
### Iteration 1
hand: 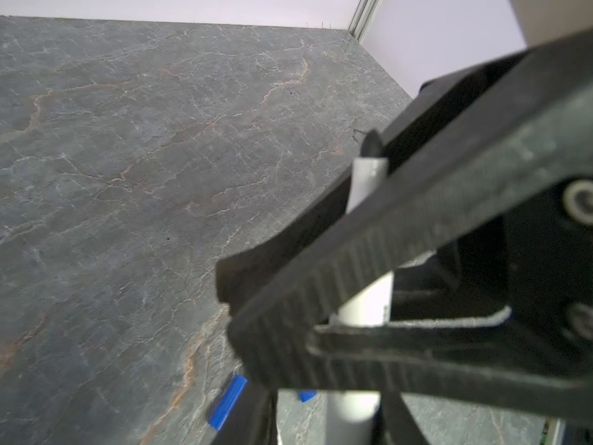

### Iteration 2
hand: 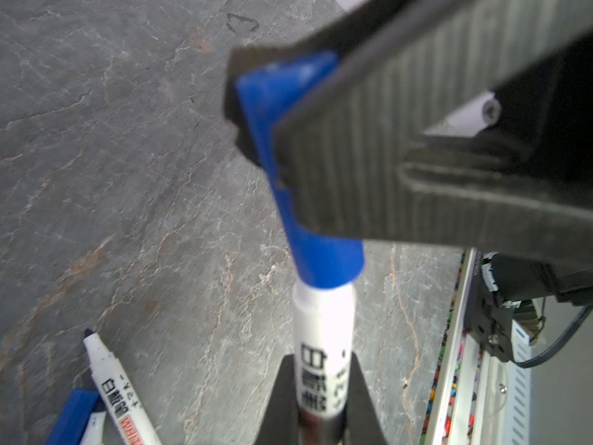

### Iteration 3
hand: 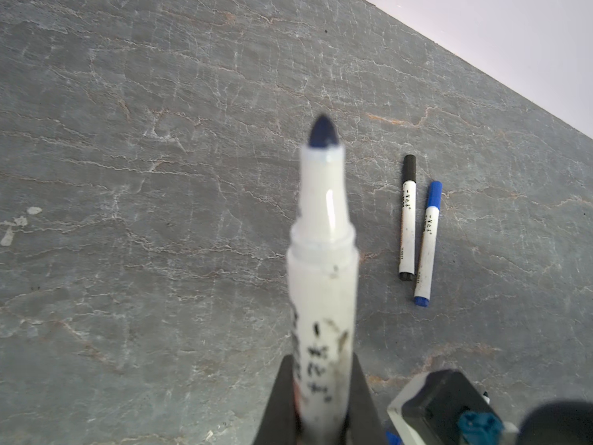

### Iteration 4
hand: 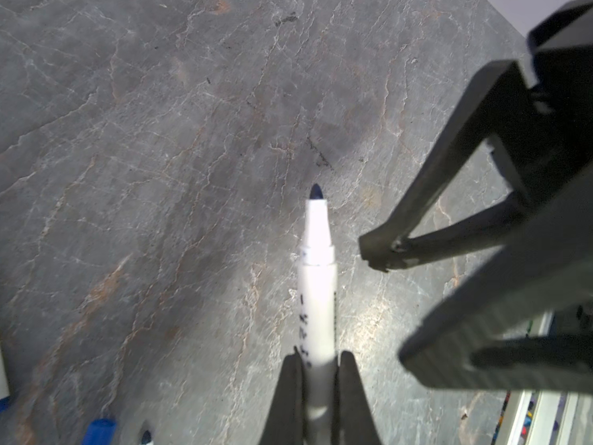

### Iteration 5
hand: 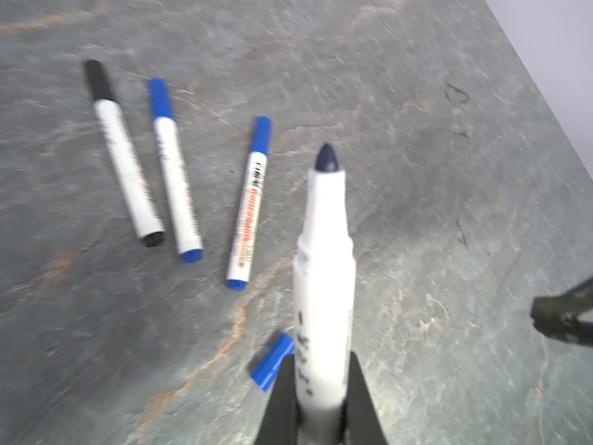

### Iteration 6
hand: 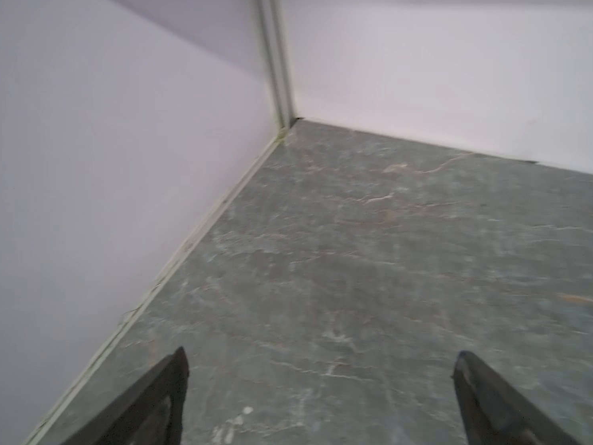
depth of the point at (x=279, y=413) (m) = 0.239
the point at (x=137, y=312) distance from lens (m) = 0.322
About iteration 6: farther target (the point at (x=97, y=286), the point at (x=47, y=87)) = point at (x=97, y=286)
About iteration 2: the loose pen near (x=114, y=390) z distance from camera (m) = 0.162
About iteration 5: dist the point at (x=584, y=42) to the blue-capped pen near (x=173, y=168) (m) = 0.647
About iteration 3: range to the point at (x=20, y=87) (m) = 0.222
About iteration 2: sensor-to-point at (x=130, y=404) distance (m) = 0.163
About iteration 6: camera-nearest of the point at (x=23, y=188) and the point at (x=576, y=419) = point at (x=576, y=419)
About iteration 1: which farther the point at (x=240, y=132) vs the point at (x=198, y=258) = point at (x=240, y=132)
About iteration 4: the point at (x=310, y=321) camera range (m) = 0.089
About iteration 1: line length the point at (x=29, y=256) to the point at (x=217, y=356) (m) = 0.160
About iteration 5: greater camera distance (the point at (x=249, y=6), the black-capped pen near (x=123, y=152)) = point at (x=249, y=6)
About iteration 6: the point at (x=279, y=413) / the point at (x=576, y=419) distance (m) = 0.237
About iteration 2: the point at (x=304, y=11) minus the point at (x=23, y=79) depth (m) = 0.199
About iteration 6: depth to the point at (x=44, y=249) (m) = 0.259
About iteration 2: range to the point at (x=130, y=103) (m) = 0.243
